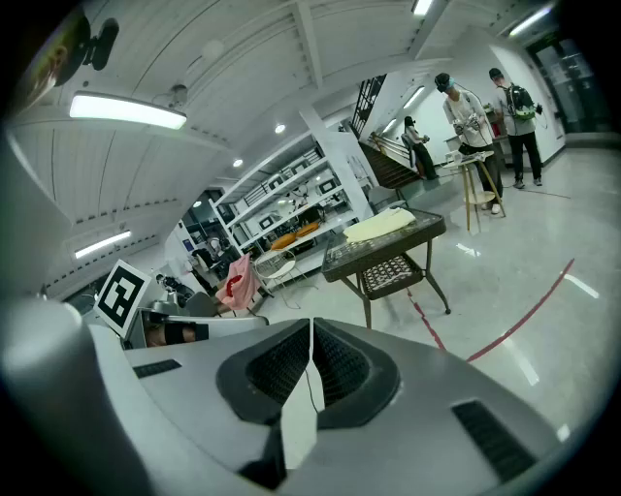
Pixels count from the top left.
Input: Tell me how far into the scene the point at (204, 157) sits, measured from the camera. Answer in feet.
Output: around 6.7 feet
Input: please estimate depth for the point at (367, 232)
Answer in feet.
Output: around 2.7 feet
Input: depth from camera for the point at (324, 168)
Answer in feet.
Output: around 7.0 feet
